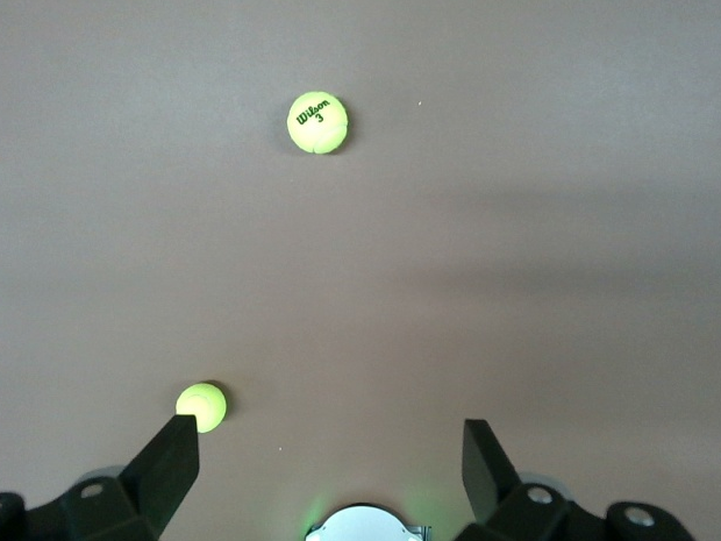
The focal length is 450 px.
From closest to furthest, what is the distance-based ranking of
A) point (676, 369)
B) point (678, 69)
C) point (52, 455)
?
point (678, 69)
point (676, 369)
point (52, 455)

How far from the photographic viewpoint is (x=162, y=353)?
2.117 feet

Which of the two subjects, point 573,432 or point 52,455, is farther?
point 52,455

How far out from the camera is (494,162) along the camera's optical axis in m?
0.56

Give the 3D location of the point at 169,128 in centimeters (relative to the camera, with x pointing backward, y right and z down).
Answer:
(-56.1, -23.9, -17.7)

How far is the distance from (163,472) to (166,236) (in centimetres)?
52.4

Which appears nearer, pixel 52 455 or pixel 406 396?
pixel 406 396

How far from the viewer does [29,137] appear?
0.57m

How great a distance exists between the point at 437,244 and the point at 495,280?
9.3 centimetres

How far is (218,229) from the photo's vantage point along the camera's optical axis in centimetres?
59.3

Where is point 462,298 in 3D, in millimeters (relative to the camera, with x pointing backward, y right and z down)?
(-606, 137, 37)

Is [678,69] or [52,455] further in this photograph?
[52,455]

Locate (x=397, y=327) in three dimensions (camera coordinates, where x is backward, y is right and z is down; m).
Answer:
(-0.620, 0.050, 0.078)

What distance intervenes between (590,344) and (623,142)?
26.8 cm

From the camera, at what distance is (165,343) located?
641 mm

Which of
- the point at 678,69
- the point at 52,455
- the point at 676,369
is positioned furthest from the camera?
the point at 52,455

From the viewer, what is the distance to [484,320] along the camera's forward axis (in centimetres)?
61.3

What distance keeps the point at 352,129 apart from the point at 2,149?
45.2 centimetres

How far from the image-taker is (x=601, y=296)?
59.8 centimetres

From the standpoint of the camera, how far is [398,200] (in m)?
0.57

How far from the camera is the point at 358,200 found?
576mm

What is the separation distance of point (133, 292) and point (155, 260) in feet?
0.20

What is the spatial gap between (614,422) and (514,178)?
1.277ft
